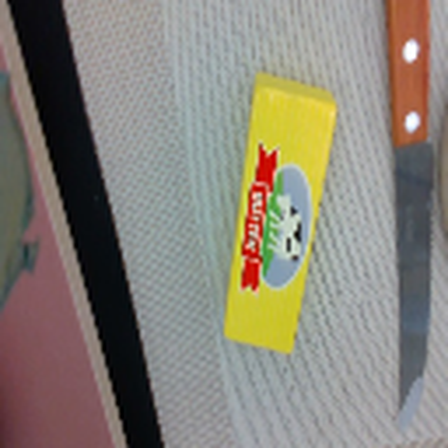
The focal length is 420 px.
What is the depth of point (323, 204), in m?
0.211
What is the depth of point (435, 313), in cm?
22.7
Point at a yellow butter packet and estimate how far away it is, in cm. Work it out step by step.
Pixel: (292, 124)
Opposite edges: (238, 207), (314, 220)
Span in pixels = sqrt((314 - 238)^2 + (220 - 207)^2) = 77 px
Physical span ≈ 3.8 cm
Depth = focal length * physical span / span in pixels = 420 * 3.8 / 77 = 20.7 cm
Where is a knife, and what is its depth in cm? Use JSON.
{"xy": [407, 22], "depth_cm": 18.3}
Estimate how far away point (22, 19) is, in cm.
19.0
